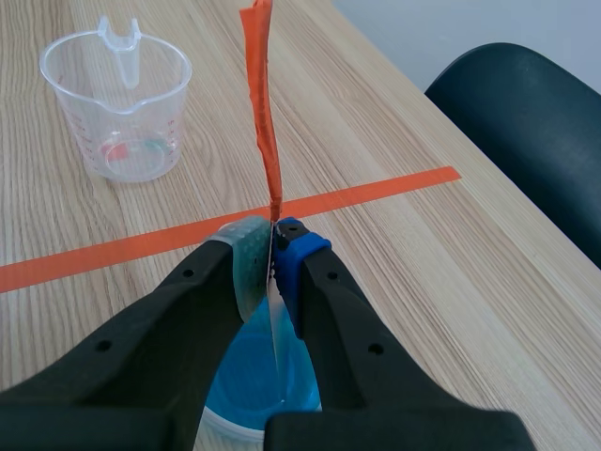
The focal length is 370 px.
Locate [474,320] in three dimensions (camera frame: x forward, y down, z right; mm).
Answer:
(295, 79, 136)

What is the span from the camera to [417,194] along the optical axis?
14.58 inches

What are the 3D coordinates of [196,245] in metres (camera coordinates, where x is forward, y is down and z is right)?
(0.280, 0.017, -0.084)

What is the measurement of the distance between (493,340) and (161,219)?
0.912ft

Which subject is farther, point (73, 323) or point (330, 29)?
point (330, 29)

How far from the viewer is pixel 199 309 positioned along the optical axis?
0.085 meters

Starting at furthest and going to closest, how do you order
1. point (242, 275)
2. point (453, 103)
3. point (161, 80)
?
point (453, 103), point (161, 80), point (242, 275)

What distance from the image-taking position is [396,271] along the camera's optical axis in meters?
0.308

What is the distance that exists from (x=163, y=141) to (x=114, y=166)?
0.141 ft

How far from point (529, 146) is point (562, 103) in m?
0.060

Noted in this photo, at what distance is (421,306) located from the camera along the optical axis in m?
0.292

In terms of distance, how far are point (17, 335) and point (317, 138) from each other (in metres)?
0.297

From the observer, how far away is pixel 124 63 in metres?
0.295

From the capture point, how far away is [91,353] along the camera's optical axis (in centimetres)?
6.1

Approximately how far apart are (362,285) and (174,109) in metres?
0.191

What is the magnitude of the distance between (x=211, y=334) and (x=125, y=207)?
0.231 meters

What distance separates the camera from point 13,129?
30.9 cm

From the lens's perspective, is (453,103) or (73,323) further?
(453,103)

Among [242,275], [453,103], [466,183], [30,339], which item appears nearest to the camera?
[242,275]

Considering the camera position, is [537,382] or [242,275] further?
[537,382]

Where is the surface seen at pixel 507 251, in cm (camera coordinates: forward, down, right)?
(35.0, 2.7, 19.3)

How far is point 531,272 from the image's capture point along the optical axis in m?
0.340

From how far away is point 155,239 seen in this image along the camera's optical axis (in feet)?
0.903
